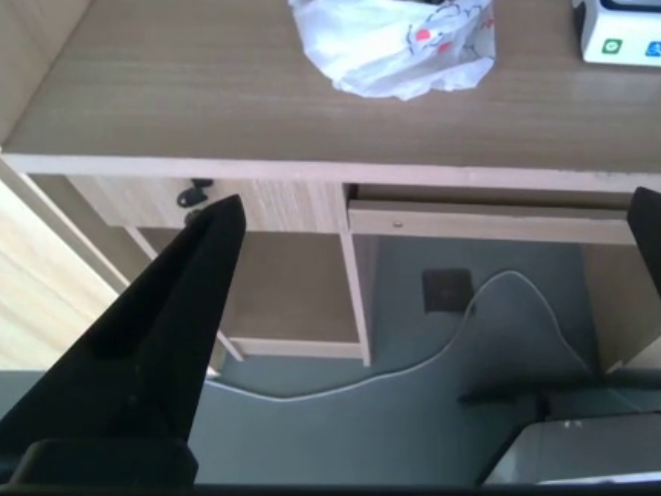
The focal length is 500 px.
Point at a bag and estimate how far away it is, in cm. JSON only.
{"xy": [396, 48], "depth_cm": 47.3}
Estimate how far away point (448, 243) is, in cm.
127.0
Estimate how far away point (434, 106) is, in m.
0.51
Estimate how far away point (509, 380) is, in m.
1.07
